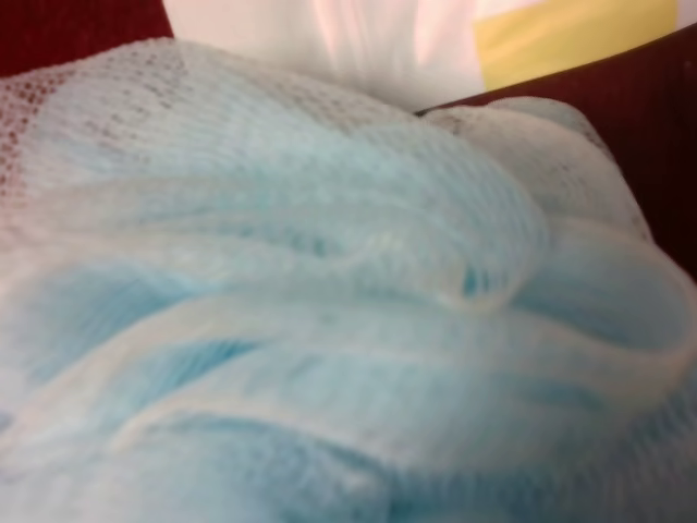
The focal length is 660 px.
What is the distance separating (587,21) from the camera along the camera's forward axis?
138mm

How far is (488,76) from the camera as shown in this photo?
0.466 feet

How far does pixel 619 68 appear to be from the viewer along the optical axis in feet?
0.467

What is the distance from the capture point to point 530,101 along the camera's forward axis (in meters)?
0.144

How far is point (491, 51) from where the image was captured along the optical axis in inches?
5.50
